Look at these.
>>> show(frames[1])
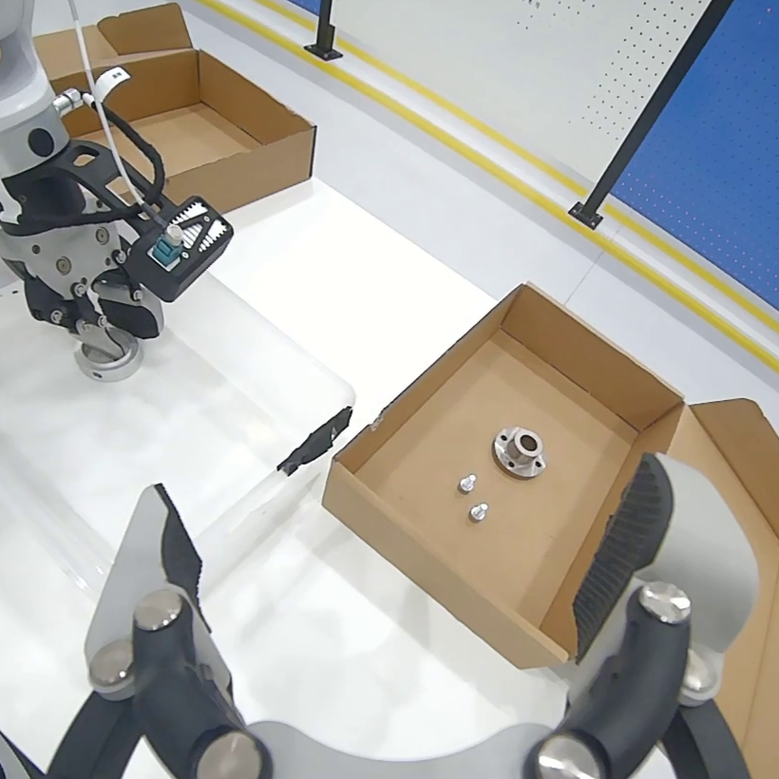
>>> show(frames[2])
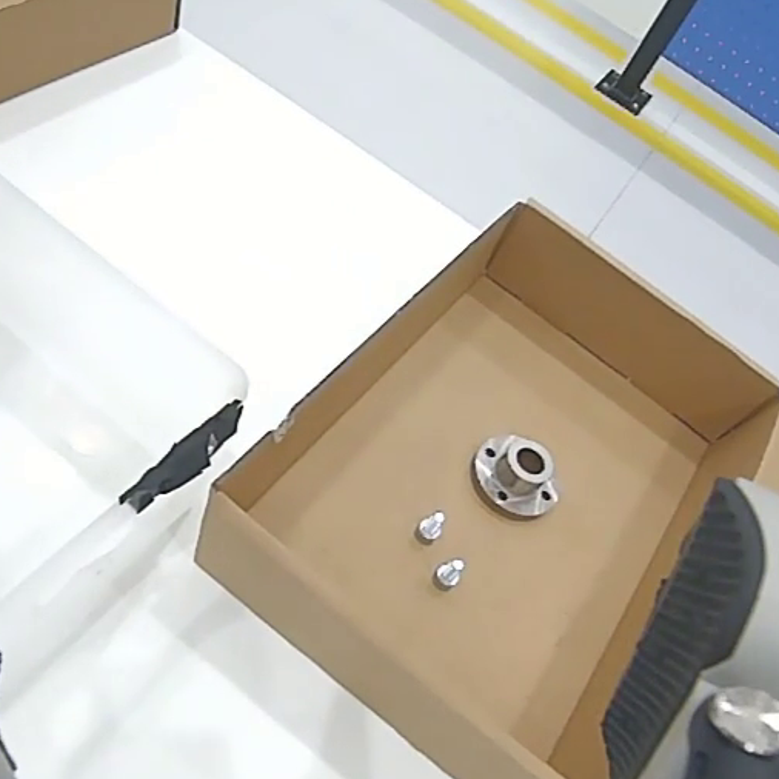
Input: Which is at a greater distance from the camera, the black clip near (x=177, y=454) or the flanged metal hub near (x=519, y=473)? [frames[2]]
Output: flanged metal hub
